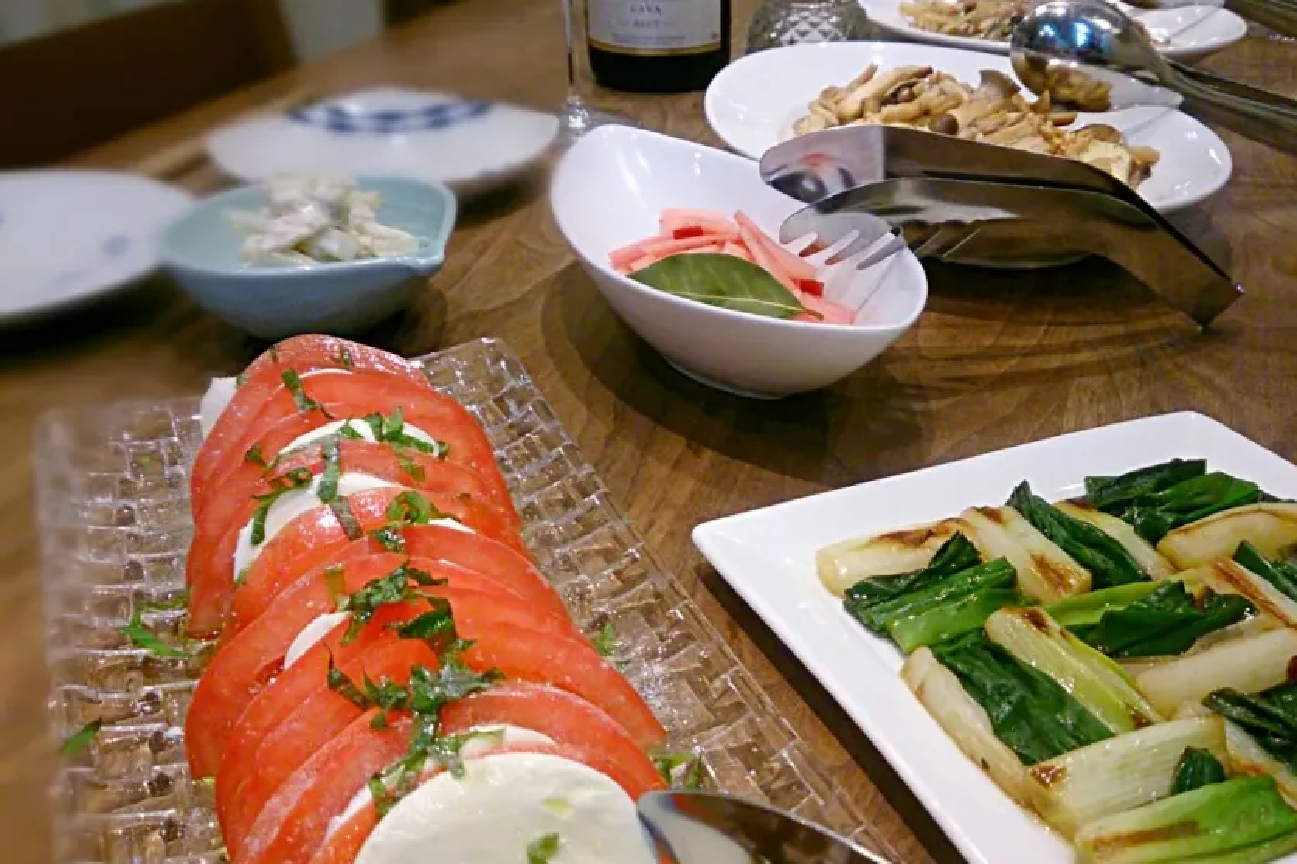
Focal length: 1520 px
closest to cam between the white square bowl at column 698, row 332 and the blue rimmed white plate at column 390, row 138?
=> The white square bowl.
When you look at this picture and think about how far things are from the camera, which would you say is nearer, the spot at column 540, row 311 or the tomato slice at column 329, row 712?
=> The tomato slice at column 329, row 712.
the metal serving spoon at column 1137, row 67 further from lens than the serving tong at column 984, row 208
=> Yep.
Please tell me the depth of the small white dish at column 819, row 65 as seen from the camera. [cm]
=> 79.6 cm.
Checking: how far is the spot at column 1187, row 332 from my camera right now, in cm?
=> 65.8 cm.
